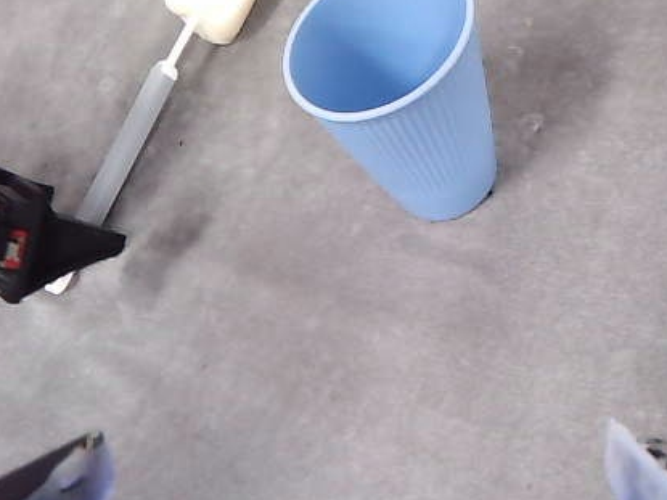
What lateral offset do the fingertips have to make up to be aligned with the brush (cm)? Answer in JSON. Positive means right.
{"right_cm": -15.0}
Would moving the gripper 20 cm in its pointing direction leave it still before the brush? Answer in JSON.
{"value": true}
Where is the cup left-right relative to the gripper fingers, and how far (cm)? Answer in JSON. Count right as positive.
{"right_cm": 1.5}
